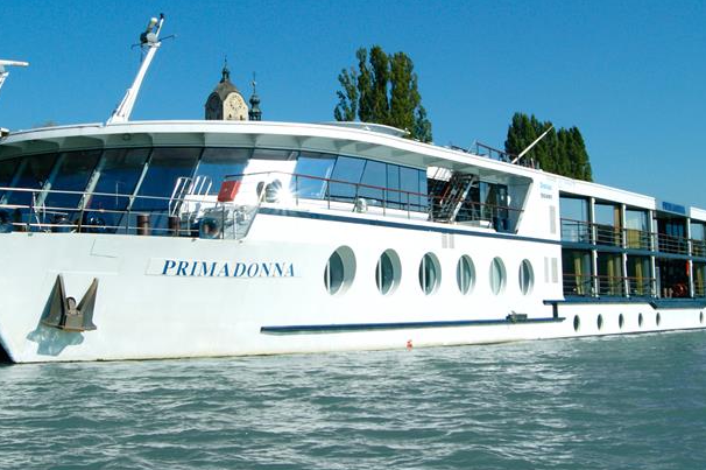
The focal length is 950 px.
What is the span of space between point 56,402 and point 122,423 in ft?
6.28

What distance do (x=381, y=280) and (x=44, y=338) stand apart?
8240 mm

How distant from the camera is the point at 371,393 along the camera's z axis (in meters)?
13.7

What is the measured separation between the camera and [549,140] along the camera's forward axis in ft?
192

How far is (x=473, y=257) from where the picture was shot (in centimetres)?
2452

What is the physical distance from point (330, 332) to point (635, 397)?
757 cm

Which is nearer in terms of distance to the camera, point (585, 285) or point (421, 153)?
point (421, 153)

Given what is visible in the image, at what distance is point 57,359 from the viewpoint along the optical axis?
16.2 metres

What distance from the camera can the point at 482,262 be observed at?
24930mm

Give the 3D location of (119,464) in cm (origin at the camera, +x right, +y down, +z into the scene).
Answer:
(-216, 212, 881)

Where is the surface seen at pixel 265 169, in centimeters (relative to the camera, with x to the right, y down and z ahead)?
(-183, -136, 1959)

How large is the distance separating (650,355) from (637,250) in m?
11.8

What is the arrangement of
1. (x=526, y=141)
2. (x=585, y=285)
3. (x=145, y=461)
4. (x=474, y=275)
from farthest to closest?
(x=526, y=141), (x=585, y=285), (x=474, y=275), (x=145, y=461)

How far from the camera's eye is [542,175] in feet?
92.8

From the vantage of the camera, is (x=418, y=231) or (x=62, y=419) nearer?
(x=62, y=419)

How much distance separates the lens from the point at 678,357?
2173cm

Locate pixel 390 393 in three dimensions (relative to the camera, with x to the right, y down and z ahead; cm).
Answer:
(54, 227, 1378)

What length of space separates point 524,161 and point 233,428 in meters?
43.4

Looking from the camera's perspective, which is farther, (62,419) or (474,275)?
(474,275)

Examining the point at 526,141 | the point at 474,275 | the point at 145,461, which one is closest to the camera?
the point at 145,461

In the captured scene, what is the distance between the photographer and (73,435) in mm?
10107

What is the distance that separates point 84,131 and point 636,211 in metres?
22.9

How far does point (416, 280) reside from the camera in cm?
2238
